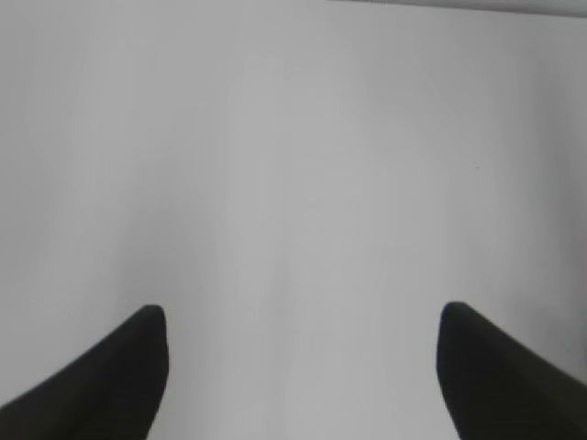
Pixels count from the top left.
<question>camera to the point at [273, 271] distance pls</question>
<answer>Its depth is about 36 cm.</answer>
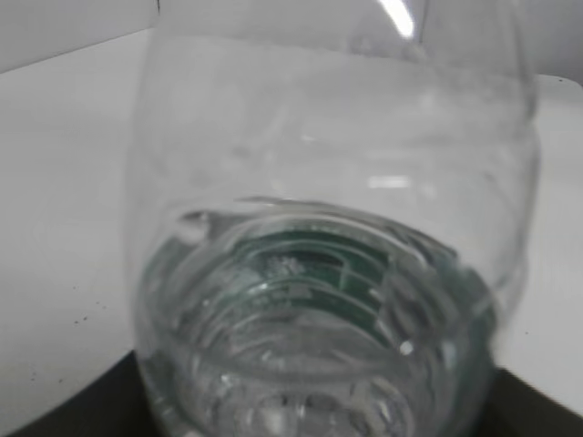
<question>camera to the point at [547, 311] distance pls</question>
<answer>Its depth is about 21 cm.</answer>
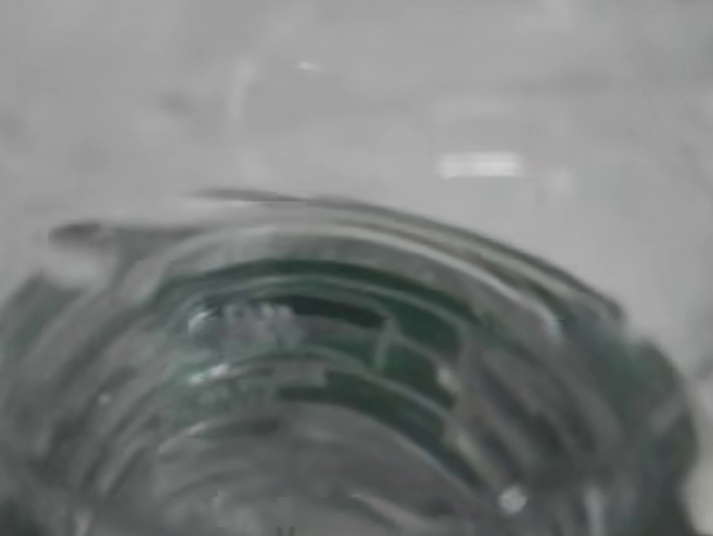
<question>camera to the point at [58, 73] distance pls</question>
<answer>Its depth is about 32 cm.</answer>
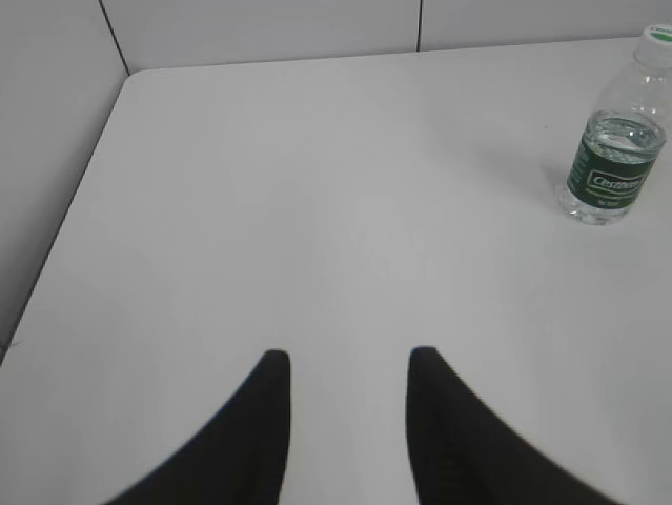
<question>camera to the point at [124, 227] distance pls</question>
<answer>Its depth is about 51 cm.</answer>
